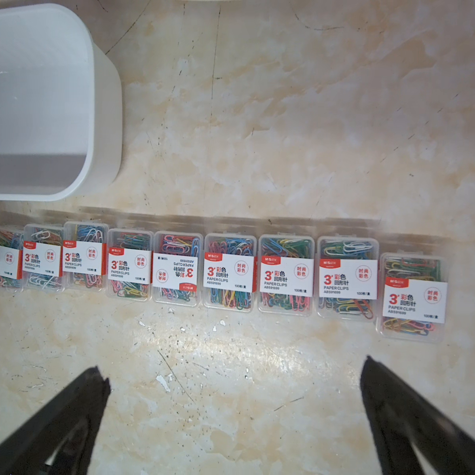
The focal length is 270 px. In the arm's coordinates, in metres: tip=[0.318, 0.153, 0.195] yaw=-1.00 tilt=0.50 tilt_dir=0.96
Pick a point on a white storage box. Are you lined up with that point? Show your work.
White storage box: pixel (104, 122)
Spot straight below the gripper: (268, 287)
Error right in the image ≈ -0.157 m
Error up in the image ≈ 0.145 m
Image right, in the arm's axes = (cos(yaw), sin(yaw)) = (cos(-1.00), sin(-1.00)) = (0.540, -0.841)
Image up, in the arm's axes = (-sin(yaw), cos(yaw)) = (0.841, 0.540)
Move = error right · image right + error up · image up = -0.157 · (0.540, -0.841) + 0.145 · (0.841, 0.540) = (0.037, 0.210) m
New position = tip + move = (0.318, 0.153) + (0.037, 0.210) = (0.355, 0.363) m
Length of the move = √(0.037² + 0.210²) = 0.213 m
Lined up (within 0.02 m)? 0.213 ≥ 0.02, so no
